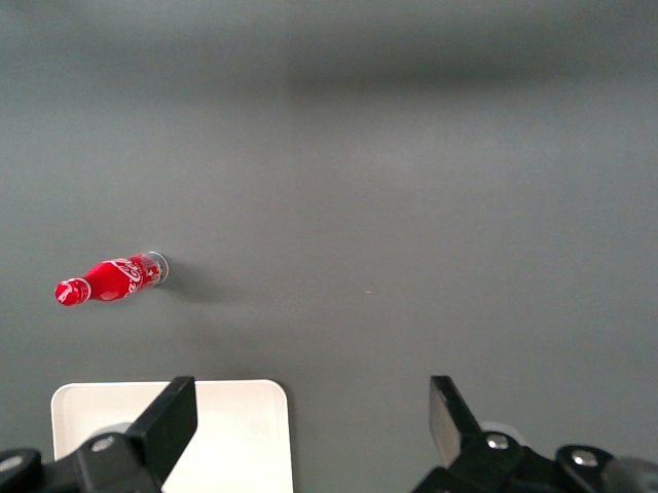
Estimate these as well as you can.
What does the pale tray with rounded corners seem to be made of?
Plastic, by the look of it
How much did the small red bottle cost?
Can't tell from the photo
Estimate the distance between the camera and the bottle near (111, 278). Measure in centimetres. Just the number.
48.3
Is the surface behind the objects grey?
Yes, the surface is grey.
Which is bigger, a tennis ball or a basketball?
A basketball
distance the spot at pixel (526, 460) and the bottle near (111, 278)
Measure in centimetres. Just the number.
50.3
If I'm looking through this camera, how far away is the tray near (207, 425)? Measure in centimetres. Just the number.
62.6
